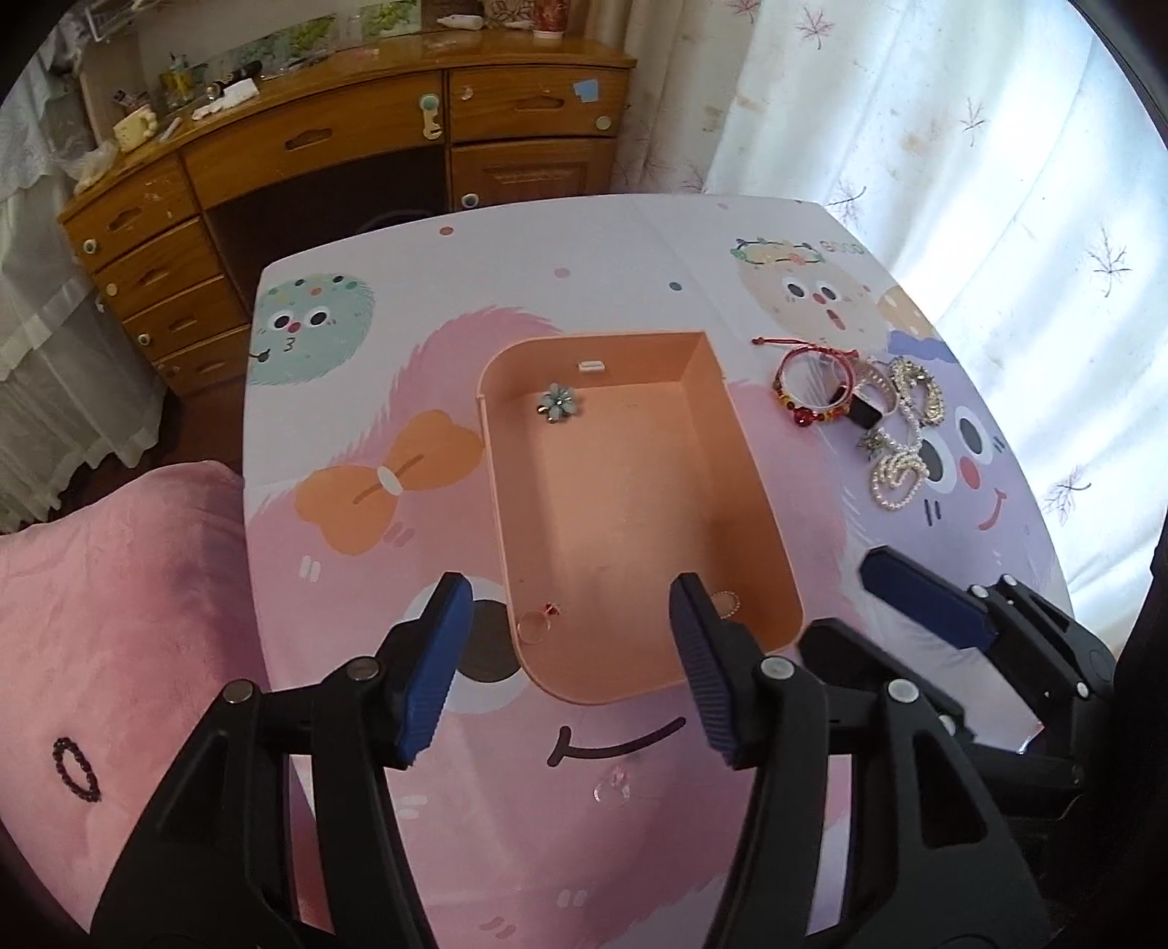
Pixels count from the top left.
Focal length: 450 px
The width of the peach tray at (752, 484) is fourteen centimetres.
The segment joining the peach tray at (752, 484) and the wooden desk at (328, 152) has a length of eighty-four centimetres.
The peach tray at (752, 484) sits twenty-two centimetres from the camera.
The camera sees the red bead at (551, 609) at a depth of twenty-one centimetres.
